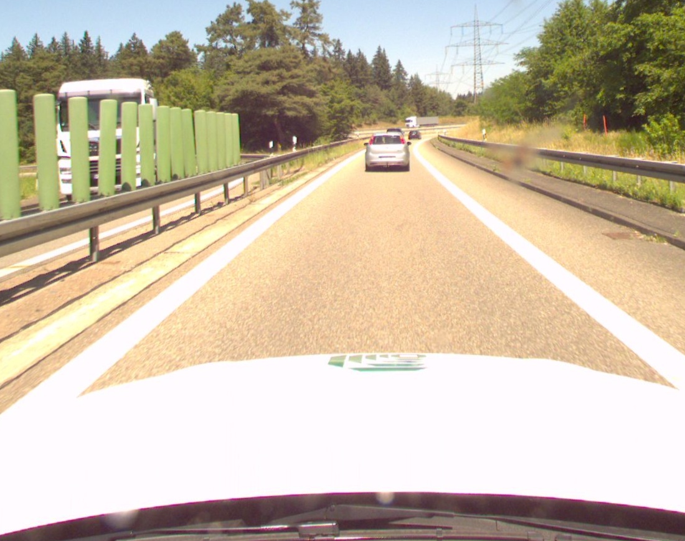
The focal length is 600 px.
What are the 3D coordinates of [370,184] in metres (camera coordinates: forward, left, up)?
(16.93, -0.79, 2.39)

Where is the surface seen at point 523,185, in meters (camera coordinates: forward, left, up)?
(15.76, -4.79, 2.20)

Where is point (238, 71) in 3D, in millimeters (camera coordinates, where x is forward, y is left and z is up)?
(50092, 9065, 16785)

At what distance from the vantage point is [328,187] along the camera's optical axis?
16.3 meters

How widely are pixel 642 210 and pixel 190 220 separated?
750 centimetres

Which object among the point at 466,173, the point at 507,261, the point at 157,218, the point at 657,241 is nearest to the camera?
the point at 507,261

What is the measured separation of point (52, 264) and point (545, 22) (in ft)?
143

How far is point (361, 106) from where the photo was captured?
67.7 metres

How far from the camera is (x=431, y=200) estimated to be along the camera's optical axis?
42.0ft

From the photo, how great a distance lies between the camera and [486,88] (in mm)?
60216

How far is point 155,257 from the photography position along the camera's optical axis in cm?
755

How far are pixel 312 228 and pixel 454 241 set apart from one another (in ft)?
7.91

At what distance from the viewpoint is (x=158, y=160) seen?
9607mm

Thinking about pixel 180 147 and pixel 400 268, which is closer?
pixel 400 268

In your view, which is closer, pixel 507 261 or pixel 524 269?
pixel 524 269

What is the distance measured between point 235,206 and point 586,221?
6.74 metres

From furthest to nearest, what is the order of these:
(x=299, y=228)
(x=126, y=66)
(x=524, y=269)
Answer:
(x=126, y=66) > (x=299, y=228) > (x=524, y=269)

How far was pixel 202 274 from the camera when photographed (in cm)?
667

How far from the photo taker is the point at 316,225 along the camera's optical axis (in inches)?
385

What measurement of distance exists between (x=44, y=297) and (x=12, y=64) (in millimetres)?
80874

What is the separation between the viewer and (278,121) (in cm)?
4892

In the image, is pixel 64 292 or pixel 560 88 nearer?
pixel 64 292

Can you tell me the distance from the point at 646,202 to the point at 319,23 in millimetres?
57400
